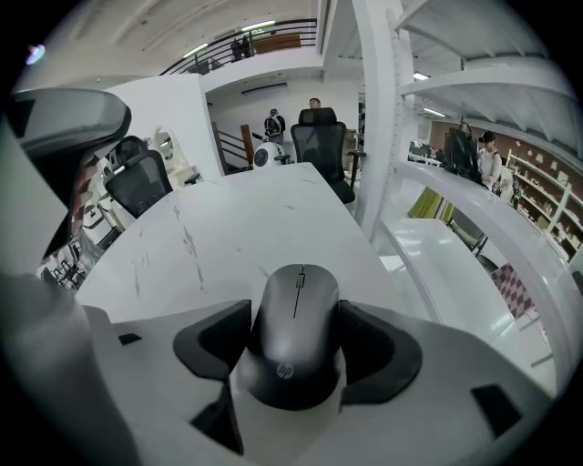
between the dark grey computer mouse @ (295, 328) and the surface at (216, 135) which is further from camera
The surface at (216, 135)
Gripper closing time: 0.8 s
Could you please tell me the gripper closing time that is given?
0.8 s
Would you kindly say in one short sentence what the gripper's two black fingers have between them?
A dark grey computer mouse is between the gripper's two black fingers.
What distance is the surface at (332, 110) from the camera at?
~962 mm
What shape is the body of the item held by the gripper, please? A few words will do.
A rounded, elongated oval
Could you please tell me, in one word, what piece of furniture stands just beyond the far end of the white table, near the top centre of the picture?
Chair
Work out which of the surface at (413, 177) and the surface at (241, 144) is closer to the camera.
The surface at (413, 177)
